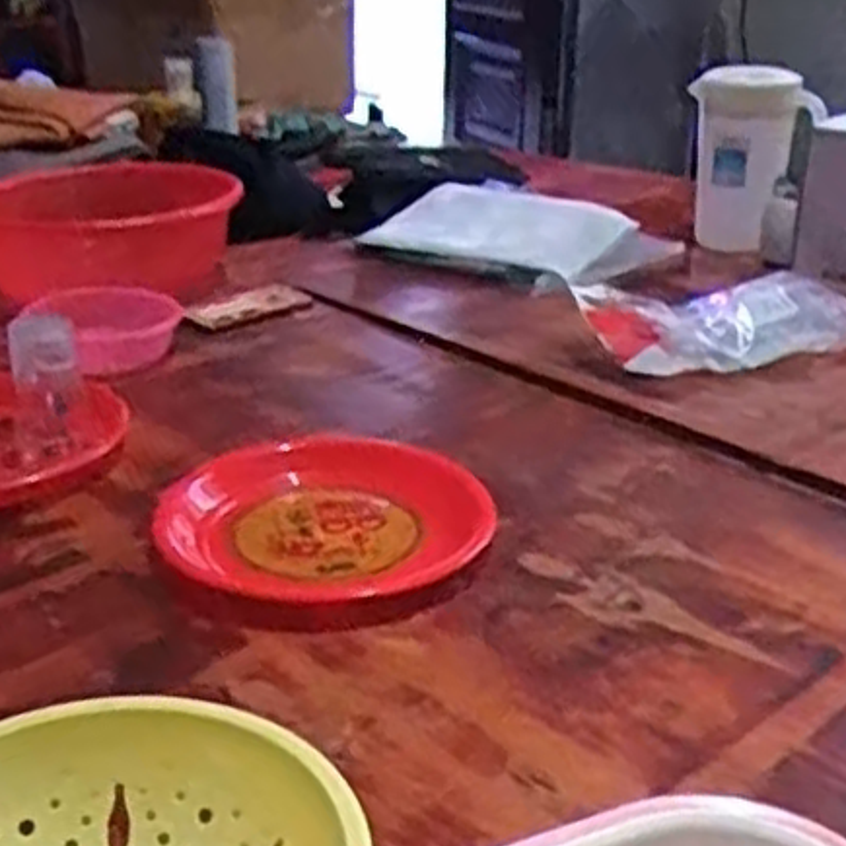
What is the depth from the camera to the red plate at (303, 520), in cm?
96.4
